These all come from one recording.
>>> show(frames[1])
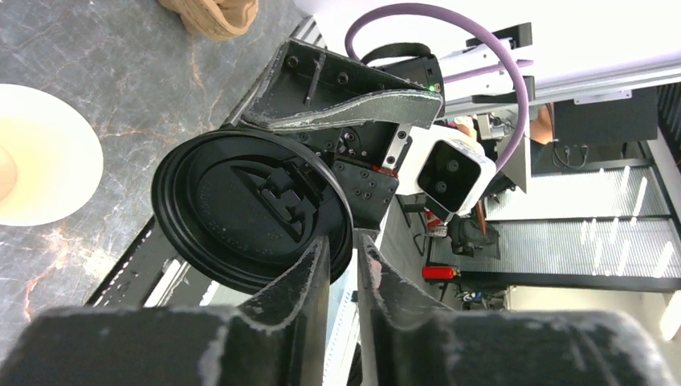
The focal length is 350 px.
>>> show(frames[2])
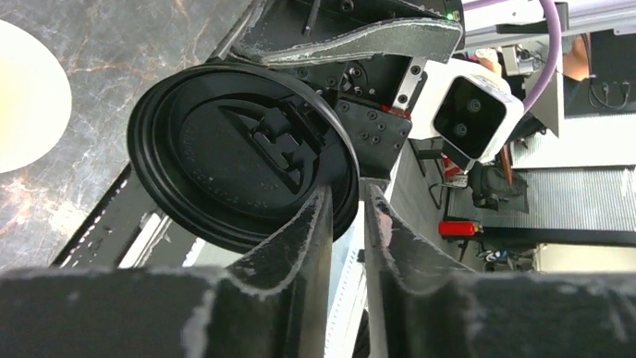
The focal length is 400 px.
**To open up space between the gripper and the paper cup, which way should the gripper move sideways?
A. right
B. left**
A

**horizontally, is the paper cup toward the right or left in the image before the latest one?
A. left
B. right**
A

